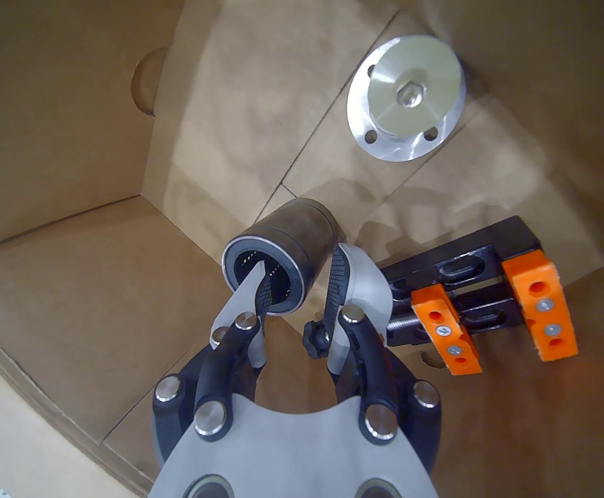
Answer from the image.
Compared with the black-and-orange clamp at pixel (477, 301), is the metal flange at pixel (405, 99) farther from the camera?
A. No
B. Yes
A
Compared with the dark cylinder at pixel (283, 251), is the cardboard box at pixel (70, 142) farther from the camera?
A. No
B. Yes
B
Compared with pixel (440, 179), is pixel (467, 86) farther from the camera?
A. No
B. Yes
A
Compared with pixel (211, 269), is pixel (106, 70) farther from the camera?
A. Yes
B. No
B
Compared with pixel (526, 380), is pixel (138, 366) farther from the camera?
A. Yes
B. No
A
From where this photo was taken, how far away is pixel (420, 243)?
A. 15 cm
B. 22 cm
A
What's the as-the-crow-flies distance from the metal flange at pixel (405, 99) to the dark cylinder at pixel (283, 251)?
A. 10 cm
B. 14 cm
A
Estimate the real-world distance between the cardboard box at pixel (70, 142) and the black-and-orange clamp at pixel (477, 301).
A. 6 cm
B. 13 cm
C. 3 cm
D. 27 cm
D
